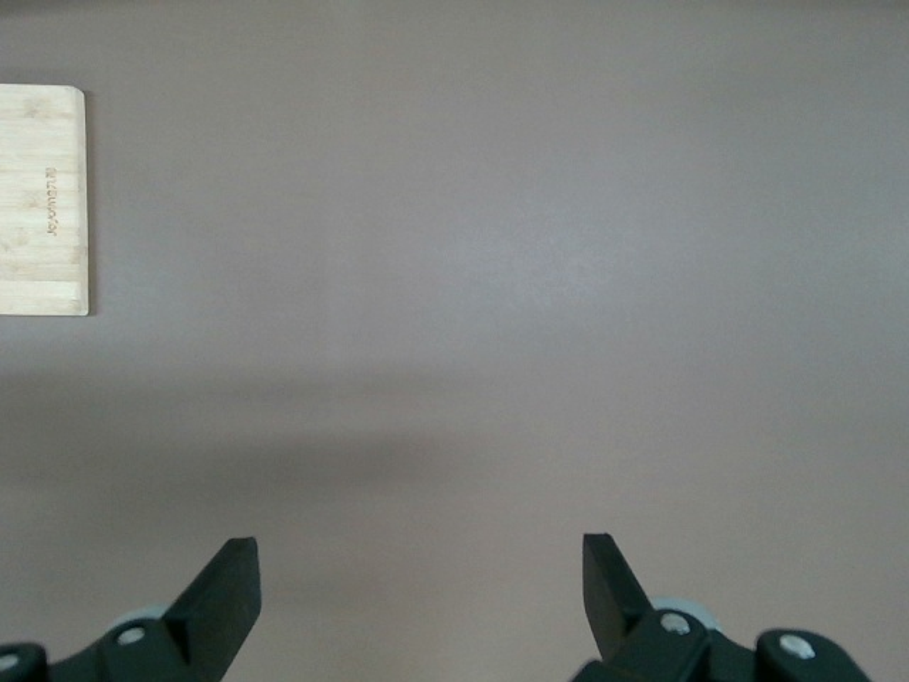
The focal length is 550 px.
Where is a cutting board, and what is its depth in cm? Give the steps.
Location: (43, 201)
Edge pixels: (46, 85), (46, 316)
Size in pixels = 316 - 85 = 231 px
Physical size: about 24.0 cm
Distance from the camera = focal length * physical size / size in pixels = 550 * 24.0 / 231 = 57.1 cm
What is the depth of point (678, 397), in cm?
60.1
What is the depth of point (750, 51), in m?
0.579
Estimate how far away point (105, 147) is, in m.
0.584
